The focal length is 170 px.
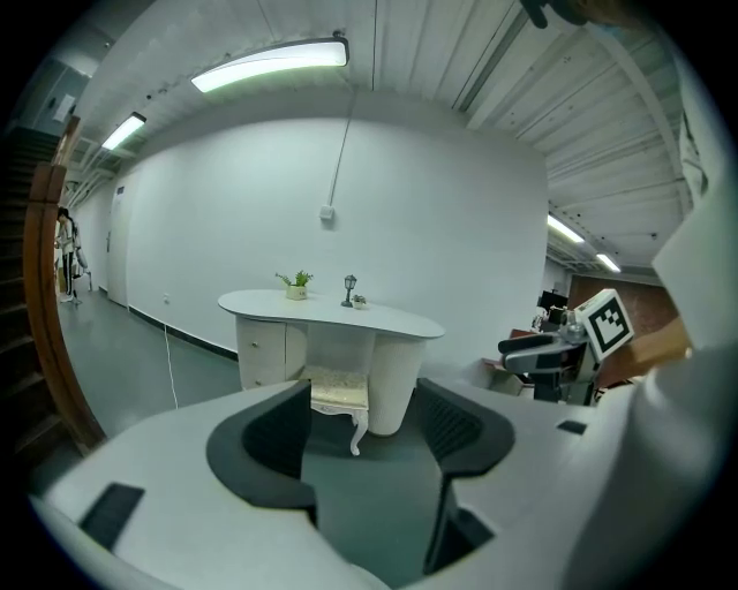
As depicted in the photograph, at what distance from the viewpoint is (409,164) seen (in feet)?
3.669

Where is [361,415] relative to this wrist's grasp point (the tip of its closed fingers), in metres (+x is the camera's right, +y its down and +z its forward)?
(-0.042, 0.511, 0.610)

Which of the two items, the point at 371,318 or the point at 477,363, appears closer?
the point at 371,318

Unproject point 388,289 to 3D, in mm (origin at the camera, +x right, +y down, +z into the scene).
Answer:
(140, -40, 1258)

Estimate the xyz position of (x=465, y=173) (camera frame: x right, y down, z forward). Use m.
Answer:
(0.775, -0.984, 1.126)

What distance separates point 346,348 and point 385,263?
719 mm

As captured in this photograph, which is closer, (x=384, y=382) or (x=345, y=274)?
(x=384, y=382)

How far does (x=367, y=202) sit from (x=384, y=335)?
93.3 centimetres

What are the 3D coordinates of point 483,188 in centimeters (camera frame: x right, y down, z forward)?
(94.3, -88.1, 114.4)

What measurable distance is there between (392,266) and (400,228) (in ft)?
0.929

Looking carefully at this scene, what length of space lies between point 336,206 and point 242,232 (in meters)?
0.790

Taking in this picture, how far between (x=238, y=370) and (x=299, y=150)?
191.0 centimetres

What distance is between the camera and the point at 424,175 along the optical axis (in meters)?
1.133

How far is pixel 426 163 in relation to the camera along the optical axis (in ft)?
3.661

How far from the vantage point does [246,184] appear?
44.00 inches

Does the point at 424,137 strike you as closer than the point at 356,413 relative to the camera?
No

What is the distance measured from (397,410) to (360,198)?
1425 millimetres

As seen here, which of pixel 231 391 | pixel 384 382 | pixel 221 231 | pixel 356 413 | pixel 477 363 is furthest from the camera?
pixel 477 363

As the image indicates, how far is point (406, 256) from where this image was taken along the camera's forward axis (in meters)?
1.224

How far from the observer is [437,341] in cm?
132.6

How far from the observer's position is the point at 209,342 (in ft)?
4.304

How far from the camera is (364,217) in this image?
1181 mm

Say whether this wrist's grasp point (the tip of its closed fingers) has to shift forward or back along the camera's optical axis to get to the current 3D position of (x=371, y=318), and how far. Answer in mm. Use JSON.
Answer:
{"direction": "forward", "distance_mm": 775}

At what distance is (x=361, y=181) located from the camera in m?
1.140

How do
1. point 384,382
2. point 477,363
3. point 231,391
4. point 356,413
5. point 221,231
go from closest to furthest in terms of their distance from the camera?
point 356,413 < point 384,382 < point 231,391 < point 221,231 < point 477,363

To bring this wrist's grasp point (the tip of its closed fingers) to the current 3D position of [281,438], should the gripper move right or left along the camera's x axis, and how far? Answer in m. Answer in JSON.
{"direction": "left", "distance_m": 0.046}

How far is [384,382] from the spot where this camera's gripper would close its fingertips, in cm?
87.8
